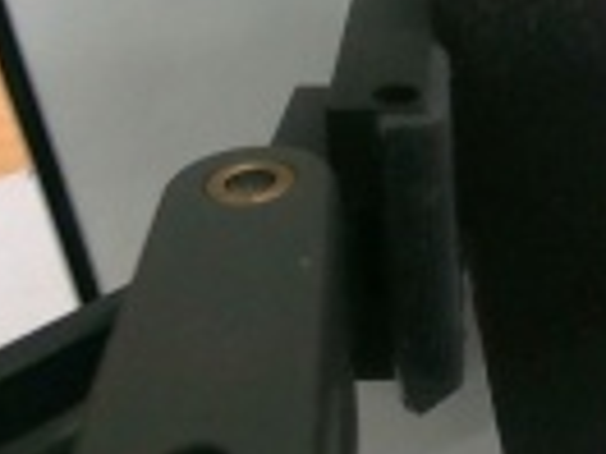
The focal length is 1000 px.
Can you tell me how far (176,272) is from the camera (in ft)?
0.235

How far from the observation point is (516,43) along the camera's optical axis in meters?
0.088

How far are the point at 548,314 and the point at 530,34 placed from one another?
3.4 centimetres

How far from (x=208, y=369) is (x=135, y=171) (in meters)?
0.088

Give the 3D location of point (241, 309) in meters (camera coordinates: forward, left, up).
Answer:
(0.067, 0.004, -0.005)

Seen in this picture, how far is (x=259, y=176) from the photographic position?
0.272 feet

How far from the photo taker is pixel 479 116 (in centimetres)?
9.3

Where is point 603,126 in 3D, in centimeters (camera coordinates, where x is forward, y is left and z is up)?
(9.2, -2.9, 1.0)

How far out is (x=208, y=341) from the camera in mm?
65

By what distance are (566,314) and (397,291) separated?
0.028m

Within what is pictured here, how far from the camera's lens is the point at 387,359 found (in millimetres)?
93

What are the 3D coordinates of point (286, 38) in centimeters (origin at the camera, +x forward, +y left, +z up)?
(14.9, 0.2, 2.8)

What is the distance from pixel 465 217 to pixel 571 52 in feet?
0.070

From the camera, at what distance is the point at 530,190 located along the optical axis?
0.320 feet

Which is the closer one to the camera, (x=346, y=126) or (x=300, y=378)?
(x=300, y=378)

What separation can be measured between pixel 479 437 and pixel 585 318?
70 millimetres

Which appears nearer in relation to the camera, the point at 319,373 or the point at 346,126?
the point at 319,373

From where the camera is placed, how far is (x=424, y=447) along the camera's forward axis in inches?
6.67

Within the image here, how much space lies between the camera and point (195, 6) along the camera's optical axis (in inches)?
5.67
